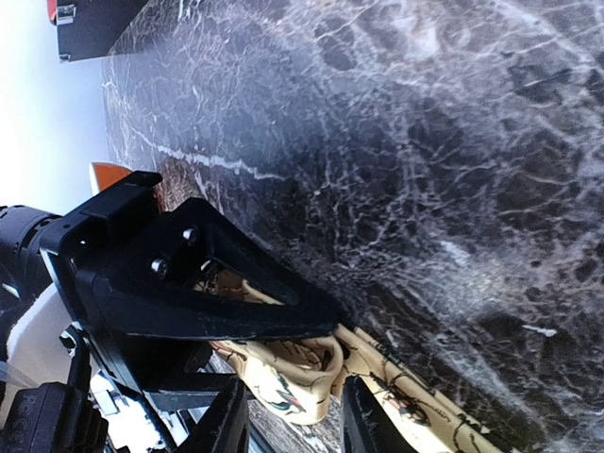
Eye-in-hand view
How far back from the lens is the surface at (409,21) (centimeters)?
Around 6.4 centimeters.
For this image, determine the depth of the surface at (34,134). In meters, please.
0.464 meters from the camera.
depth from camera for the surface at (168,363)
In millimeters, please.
Close to 131 millimeters.
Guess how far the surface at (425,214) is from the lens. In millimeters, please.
The camera is 79 millimeters from the surface at (425,214).
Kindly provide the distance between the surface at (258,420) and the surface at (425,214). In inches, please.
Looks like 10.0 inches.
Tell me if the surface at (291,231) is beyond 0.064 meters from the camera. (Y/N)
Y
